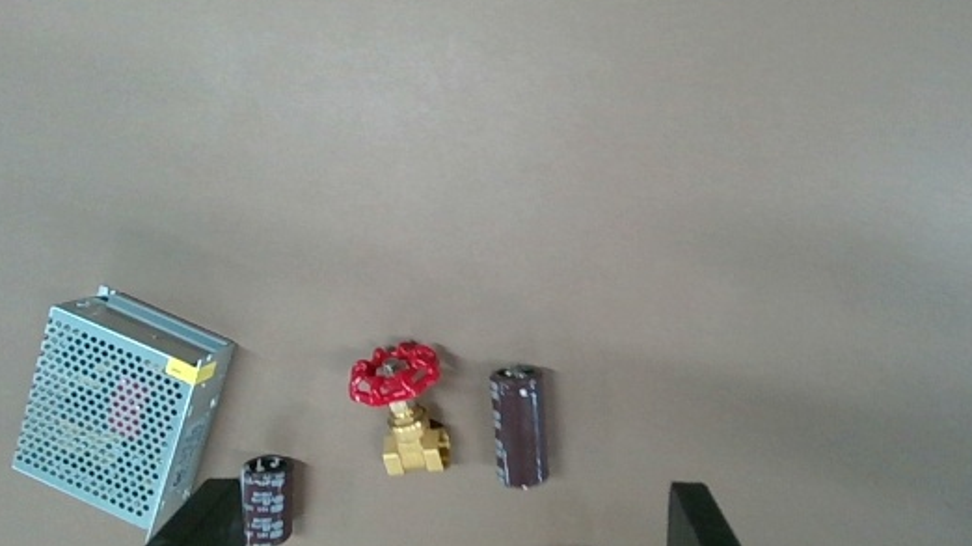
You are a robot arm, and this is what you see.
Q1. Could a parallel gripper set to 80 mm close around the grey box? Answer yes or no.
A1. No

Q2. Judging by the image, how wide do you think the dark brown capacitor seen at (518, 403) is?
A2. 27 mm

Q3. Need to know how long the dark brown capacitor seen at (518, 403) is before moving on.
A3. 66 mm

